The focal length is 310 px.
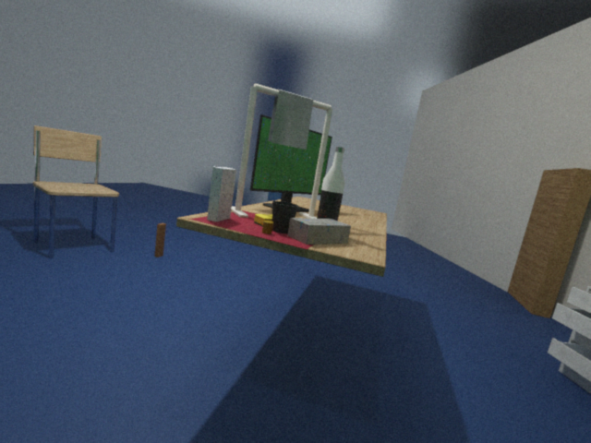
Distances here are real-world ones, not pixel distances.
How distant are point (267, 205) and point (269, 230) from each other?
57.3cm

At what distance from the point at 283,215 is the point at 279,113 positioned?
0.440m

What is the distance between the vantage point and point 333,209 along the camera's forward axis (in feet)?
3.518

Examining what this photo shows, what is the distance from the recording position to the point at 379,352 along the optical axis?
1.645 m

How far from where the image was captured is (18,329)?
134.6cm

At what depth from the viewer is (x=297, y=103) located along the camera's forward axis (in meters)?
1.210

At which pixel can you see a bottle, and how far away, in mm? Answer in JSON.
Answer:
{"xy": [332, 189], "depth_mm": 1060}

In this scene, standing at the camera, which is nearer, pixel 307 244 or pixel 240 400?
pixel 307 244

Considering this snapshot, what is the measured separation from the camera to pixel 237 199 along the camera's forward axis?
119.6cm

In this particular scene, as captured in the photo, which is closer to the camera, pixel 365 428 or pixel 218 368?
pixel 365 428

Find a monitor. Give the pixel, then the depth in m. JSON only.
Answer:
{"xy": [286, 165], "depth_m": 1.490}

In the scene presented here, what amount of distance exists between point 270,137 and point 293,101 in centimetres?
16.3

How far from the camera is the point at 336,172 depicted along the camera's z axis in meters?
1.062

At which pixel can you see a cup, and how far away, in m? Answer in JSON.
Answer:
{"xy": [283, 215], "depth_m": 0.978}

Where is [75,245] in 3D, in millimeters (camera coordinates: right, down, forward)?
(-1703, 182, 2434)

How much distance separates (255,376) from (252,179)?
82.4 cm

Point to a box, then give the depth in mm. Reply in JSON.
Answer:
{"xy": [319, 231], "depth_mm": 925}

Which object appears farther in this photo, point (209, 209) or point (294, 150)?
point (294, 150)

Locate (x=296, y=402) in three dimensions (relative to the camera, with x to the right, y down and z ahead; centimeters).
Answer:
(0.5, 69.0, 119.7)

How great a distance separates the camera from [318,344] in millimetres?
1617

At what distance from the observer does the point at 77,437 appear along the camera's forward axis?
91.9 centimetres
